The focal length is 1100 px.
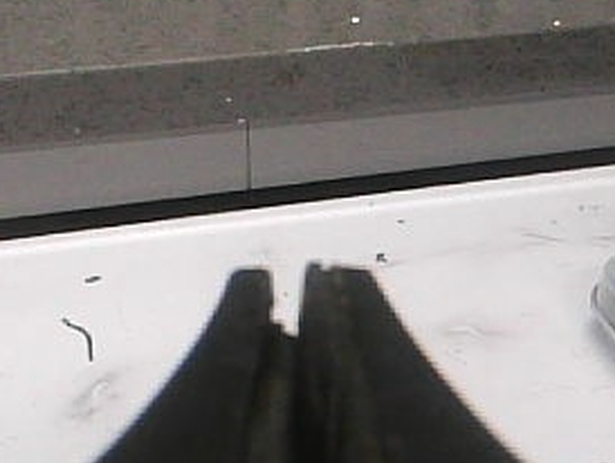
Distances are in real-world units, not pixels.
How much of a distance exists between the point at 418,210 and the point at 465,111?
62mm

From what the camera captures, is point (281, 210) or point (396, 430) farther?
point (281, 210)

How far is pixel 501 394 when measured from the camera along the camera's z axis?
492 millimetres

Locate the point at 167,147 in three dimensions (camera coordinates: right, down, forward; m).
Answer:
(-0.075, -0.045, 0.587)

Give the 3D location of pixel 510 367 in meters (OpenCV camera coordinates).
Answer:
(0.091, 0.060, 0.505)

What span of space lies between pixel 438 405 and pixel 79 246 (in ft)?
1.673

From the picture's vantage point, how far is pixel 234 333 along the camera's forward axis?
0.353 ft

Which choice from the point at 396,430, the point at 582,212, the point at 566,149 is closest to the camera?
the point at 396,430

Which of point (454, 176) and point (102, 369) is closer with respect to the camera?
point (102, 369)

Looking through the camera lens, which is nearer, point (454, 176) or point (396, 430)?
point (396, 430)

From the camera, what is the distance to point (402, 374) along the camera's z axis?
9.8 cm

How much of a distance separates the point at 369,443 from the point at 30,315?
18.59 inches

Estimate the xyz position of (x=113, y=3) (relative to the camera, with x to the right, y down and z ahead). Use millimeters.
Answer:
(-111, -129, 617)

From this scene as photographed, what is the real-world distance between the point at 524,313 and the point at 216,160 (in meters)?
0.183

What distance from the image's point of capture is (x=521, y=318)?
53.5 cm

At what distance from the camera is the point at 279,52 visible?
564mm

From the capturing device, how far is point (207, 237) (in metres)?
0.591

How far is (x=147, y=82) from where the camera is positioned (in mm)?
555

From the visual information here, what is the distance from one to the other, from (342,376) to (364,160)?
526 millimetres

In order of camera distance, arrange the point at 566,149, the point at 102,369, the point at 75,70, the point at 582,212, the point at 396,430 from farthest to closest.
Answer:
the point at 566,149, the point at 582,212, the point at 75,70, the point at 102,369, the point at 396,430

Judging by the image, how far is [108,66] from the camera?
0.548 meters

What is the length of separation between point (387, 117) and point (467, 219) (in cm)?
7.1

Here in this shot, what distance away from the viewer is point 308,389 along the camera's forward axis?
111mm
